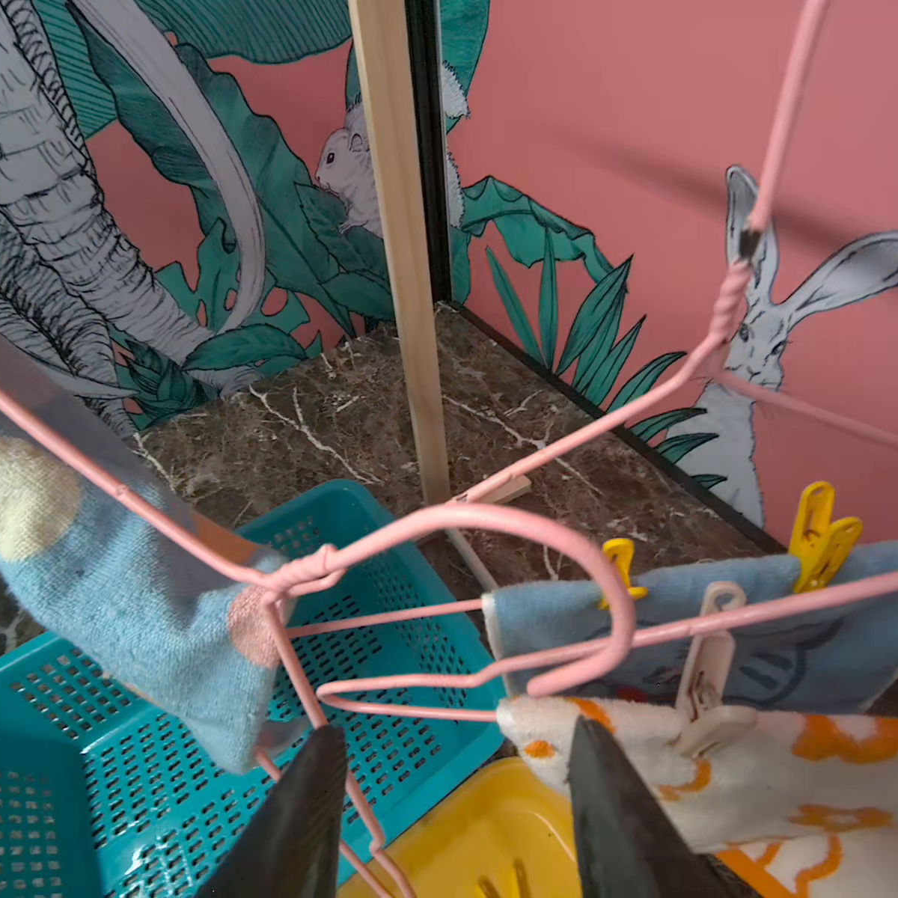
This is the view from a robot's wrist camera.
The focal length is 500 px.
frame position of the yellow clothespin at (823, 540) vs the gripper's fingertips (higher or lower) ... Higher.
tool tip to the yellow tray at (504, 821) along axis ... 16cm.
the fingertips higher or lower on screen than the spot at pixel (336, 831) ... Higher.
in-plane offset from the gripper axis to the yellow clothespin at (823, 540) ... 19cm to the right; 6cm down.
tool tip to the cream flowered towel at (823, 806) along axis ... 6cm.
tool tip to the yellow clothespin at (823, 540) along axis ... 15cm.
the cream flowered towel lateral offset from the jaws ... 15cm to the right.
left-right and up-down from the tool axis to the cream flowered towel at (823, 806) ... 15cm to the right; 12cm down.
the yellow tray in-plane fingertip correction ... 4cm to the right; 30cm down.
